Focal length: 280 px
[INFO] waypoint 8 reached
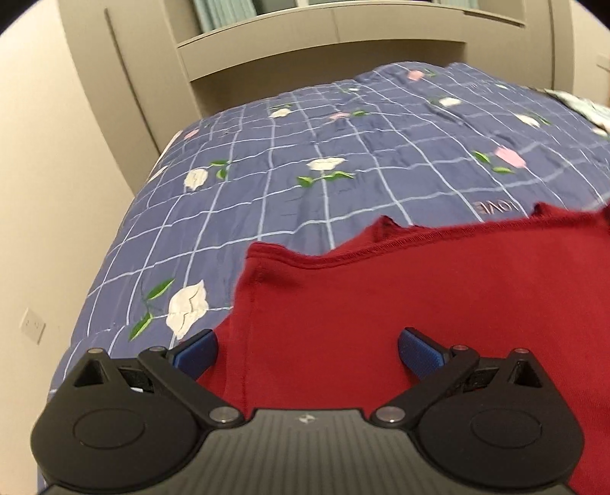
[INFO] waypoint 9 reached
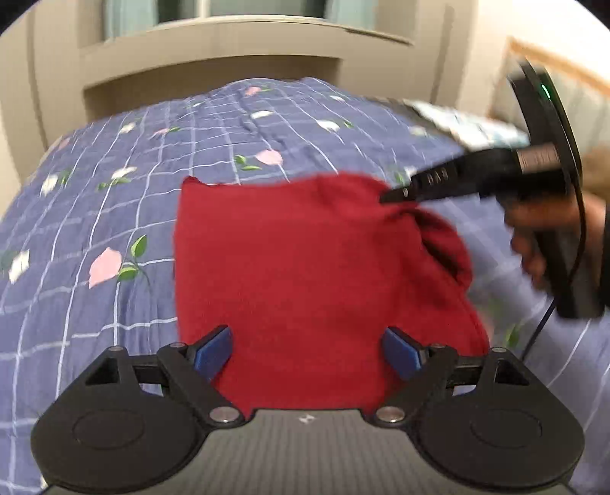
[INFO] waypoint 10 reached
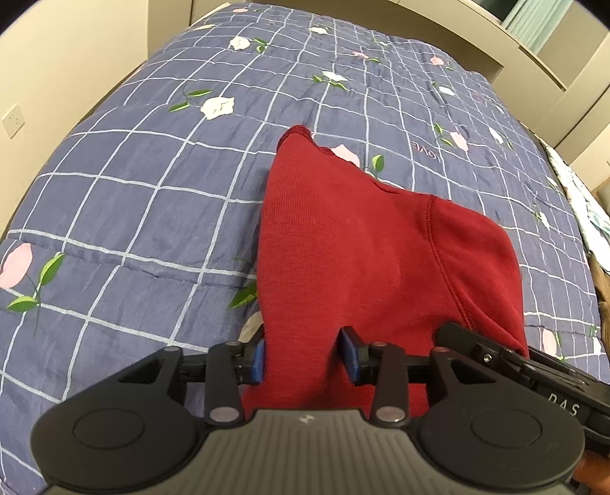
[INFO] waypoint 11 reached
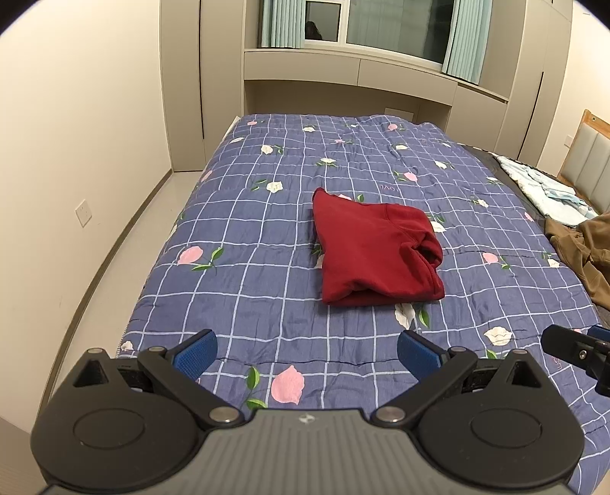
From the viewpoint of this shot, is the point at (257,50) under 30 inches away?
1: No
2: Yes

1

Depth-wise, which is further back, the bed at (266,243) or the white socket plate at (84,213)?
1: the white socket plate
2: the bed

1

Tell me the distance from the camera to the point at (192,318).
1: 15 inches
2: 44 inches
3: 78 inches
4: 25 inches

1

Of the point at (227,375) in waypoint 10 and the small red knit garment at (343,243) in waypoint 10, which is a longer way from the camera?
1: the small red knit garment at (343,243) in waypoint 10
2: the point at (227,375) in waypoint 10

1

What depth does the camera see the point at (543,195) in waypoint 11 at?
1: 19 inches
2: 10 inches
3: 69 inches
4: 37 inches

4

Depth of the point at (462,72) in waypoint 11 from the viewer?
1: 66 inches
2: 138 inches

1

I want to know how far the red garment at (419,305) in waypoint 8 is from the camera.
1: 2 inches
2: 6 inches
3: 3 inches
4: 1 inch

2

